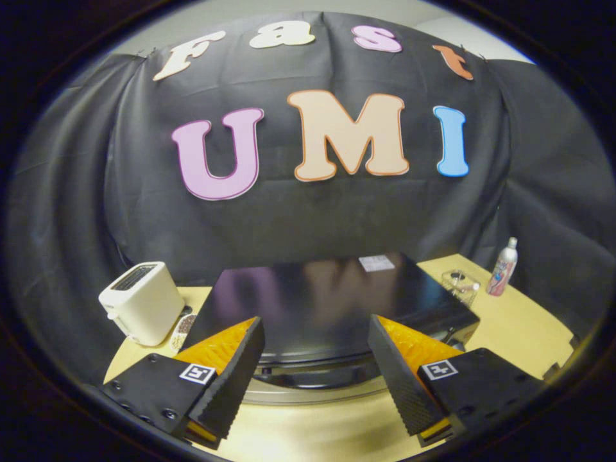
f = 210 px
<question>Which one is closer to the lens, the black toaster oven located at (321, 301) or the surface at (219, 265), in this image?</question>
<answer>the black toaster oven located at (321, 301)</answer>
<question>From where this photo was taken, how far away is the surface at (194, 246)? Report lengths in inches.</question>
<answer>about 24.9 in</answer>
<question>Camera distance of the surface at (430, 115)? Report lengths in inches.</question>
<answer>about 20.2 in</answer>
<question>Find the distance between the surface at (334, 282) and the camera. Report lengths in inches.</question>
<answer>about 10.9 in</answer>
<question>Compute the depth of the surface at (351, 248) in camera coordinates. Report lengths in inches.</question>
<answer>about 25.9 in</answer>
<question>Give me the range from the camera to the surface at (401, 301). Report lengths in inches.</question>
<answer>about 8.4 in</answer>
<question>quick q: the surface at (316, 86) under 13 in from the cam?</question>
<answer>no</answer>
